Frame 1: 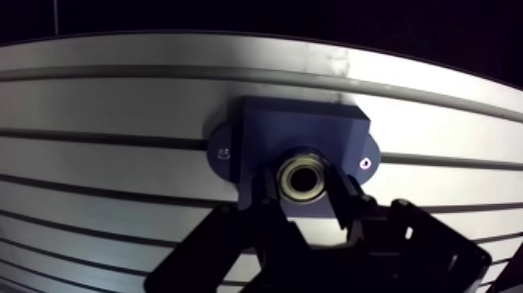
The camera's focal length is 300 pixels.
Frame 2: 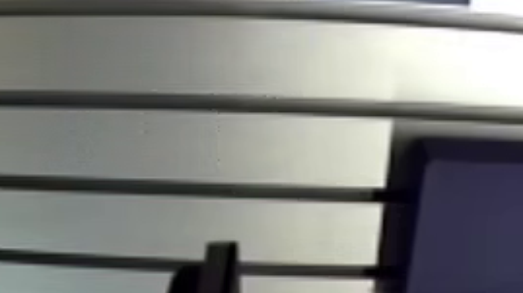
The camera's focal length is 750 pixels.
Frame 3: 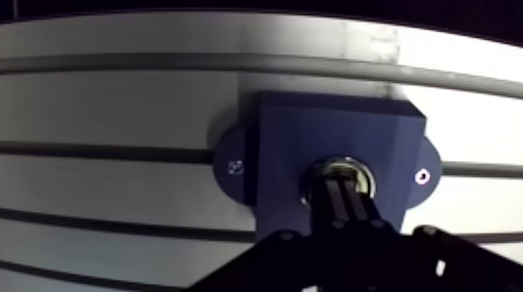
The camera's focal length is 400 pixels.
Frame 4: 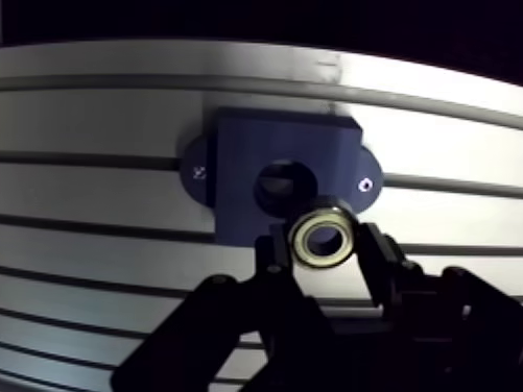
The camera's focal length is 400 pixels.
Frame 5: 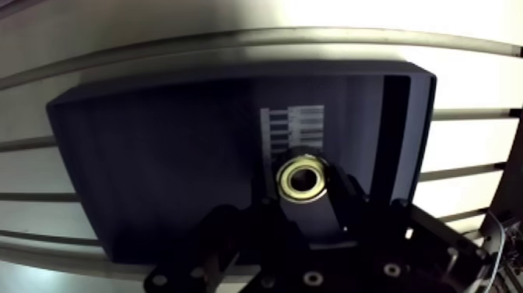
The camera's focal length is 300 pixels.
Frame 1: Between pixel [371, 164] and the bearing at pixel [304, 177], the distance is 5.6cm.
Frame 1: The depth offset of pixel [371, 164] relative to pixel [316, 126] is 2.8cm.
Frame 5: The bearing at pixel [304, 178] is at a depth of 17.6cm.
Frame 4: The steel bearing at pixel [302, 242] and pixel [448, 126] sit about 12.6cm from each other.
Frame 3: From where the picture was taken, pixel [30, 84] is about 18.6cm away.
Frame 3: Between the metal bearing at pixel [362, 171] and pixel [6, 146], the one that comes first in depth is the metal bearing at pixel [362, 171].
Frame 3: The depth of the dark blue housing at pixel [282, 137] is 17.1cm.
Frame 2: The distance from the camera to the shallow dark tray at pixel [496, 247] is 40.3cm.
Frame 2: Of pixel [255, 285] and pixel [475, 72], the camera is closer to pixel [475, 72].
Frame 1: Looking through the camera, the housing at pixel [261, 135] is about 17.1cm away.
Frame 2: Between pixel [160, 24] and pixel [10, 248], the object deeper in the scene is pixel [10, 248].
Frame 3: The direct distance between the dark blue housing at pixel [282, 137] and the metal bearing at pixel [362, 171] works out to 3.9cm.
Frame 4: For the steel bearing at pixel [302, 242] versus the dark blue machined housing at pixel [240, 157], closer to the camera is the steel bearing.
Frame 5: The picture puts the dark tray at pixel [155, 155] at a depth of 17.9cm.
